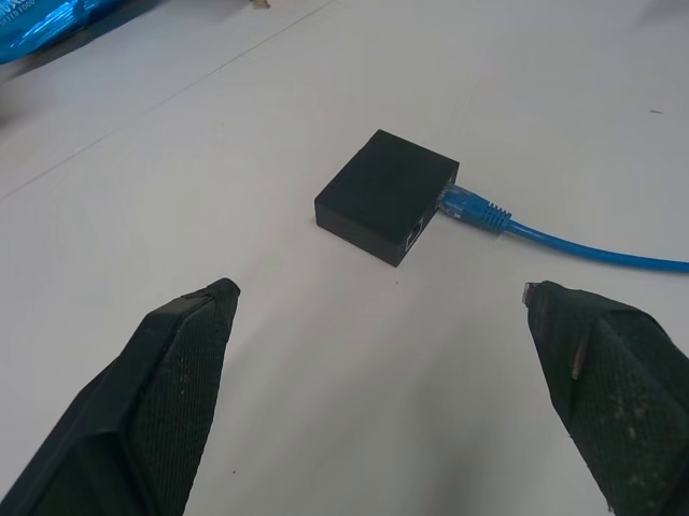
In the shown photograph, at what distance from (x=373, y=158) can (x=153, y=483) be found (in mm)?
165

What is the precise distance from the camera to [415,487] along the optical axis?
128 mm

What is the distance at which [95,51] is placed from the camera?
0.984 ft

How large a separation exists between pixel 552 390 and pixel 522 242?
111mm

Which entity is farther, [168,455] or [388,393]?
[388,393]

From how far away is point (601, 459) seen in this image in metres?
0.071

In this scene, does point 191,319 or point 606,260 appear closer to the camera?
point 191,319

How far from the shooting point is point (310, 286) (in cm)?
18.3

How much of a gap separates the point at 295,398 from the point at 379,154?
0.382 feet

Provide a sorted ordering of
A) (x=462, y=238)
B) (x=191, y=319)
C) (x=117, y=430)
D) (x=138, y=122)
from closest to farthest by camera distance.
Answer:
(x=117, y=430)
(x=191, y=319)
(x=462, y=238)
(x=138, y=122)

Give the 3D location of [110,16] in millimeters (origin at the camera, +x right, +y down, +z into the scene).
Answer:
(-181, -189, 324)

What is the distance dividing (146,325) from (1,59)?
31.6cm

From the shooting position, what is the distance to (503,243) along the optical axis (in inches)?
7.40

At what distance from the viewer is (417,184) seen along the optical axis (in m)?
0.189

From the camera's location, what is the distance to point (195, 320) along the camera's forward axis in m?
0.077

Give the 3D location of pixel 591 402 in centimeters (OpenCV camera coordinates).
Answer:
(4.3, 2.5, 7.3)

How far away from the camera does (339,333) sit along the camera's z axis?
6.64 inches

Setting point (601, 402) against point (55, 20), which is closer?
point (601, 402)

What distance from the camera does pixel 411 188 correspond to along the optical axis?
7.39 inches

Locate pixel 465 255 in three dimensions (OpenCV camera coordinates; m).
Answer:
(0.053, -0.002, 0.186)

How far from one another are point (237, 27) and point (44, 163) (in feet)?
0.520

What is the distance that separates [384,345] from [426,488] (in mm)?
52

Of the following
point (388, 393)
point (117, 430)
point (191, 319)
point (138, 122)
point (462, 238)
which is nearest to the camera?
point (117, 430)
